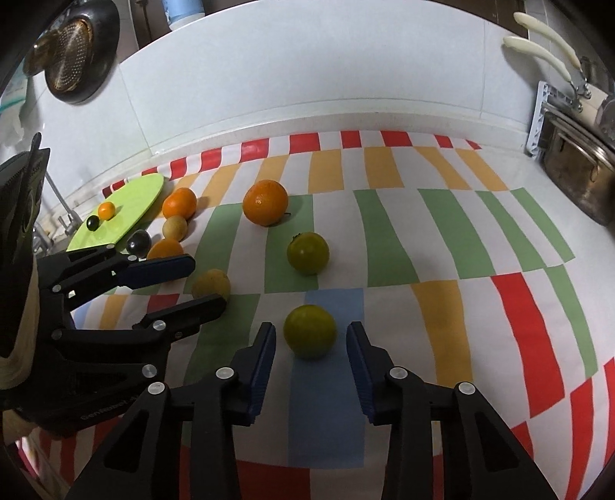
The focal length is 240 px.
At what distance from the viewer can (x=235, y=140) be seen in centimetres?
31.3

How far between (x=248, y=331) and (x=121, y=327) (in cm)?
12.7

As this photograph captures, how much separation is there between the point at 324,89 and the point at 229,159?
6.90 inches

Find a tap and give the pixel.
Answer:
[62,215]

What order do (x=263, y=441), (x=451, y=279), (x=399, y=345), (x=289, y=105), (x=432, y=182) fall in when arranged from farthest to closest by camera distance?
(x=289, y=105), (x=432, y=182), (x=451, y=279), (x=399, y=345), (x=263, y=441)

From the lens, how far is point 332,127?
0.30 metres

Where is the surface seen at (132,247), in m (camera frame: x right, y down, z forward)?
(-0.182, -0.018, 0.191)

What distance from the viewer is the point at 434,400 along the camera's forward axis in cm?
6.3

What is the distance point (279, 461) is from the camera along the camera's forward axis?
0.09 meters

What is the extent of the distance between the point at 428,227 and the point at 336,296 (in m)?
0.10

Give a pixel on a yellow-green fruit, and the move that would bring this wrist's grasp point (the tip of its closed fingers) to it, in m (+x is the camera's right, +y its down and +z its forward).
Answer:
(309, 332), offset (-0.002, -0.003, -0.013)

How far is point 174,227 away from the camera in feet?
0.65

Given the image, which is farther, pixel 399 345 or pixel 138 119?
pixel 138 119

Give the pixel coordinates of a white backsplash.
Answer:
[308,96]

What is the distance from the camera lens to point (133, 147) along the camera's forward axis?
0.31 m

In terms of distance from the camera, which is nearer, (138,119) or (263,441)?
(263,441)

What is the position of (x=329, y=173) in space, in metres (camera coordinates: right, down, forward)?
(0.020, -0.103, 0.252)

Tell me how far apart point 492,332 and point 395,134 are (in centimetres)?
29.4

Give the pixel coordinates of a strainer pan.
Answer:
(73, 65)

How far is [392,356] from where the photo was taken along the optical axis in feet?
0.39

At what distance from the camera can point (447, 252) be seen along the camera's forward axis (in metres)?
0.16

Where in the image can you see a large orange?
[266,202]
